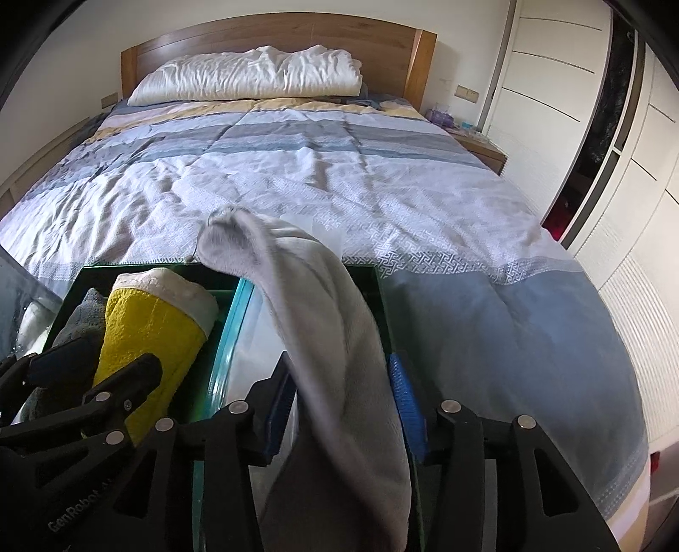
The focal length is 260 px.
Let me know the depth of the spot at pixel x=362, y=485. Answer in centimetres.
8.4 cm from the camera.
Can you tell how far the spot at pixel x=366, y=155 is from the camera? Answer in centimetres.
The depth is 42.9 cm.
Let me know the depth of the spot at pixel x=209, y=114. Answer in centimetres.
Close to 66.0 cm.
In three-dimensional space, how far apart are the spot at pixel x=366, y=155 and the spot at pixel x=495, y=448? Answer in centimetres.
It's about 47.1 cm.
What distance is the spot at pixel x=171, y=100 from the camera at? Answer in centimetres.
Depth: 69.2 cm.
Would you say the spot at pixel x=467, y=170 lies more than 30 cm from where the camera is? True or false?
true
